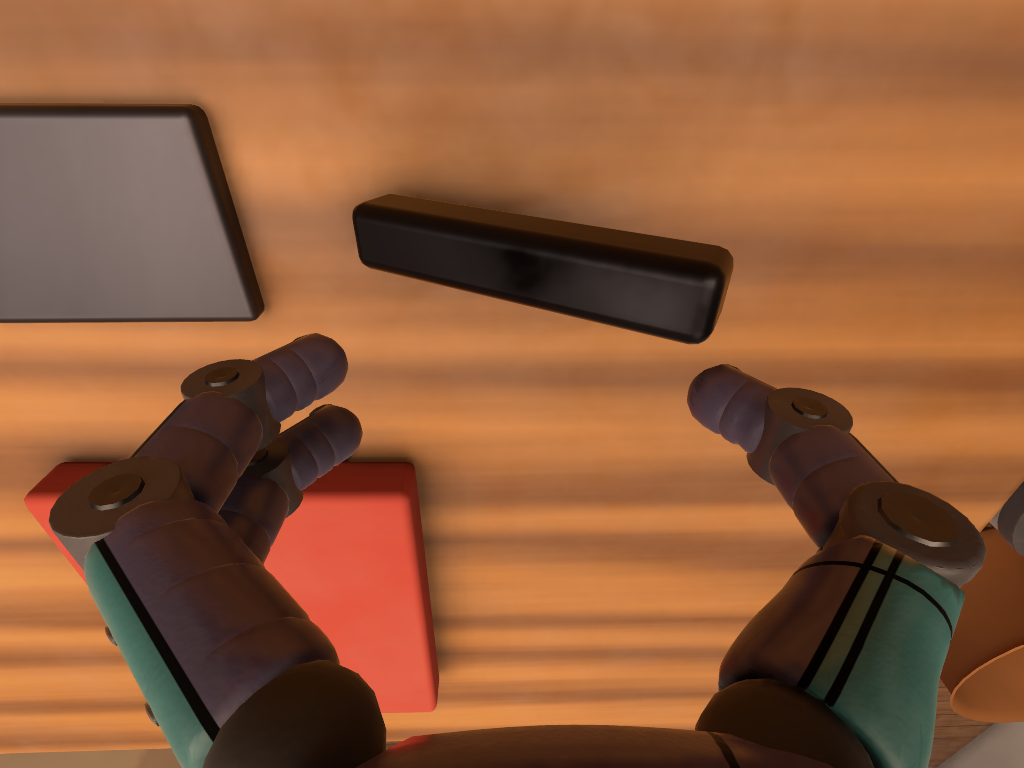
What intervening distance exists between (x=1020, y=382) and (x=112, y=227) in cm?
31.1

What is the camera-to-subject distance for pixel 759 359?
6.98 inches

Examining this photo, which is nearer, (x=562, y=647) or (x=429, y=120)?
(x=429, y=120)

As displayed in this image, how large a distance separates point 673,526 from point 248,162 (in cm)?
21.6

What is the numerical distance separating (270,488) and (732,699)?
6.6 cm

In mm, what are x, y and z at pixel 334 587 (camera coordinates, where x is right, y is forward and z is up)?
(-76, 211, -87)

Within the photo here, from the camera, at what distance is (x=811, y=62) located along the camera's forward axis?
0.126 metres

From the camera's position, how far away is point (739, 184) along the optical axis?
0.143 meters

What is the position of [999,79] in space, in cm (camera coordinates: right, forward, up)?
(12.8, 13.0, 8.0)

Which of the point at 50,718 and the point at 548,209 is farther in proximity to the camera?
the point at 50,718

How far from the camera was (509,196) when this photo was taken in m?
0.143

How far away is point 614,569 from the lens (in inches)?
9.69

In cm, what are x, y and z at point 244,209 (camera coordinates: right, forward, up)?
(-7.8, 14.2, 5.1)

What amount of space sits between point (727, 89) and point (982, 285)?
11.5cm

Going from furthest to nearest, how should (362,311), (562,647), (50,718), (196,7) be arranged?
(50,718), (562,647), (362,311), (196,7)

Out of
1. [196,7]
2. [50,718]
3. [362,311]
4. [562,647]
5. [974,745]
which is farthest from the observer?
[974,745]

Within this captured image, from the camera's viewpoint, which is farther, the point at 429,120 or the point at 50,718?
the point at 50,718

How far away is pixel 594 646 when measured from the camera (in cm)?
28.8

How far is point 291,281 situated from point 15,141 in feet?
0.229

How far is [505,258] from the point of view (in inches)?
4.41

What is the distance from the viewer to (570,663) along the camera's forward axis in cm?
29.8

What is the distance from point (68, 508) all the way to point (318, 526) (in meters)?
0.148

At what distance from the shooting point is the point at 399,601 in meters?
0.218
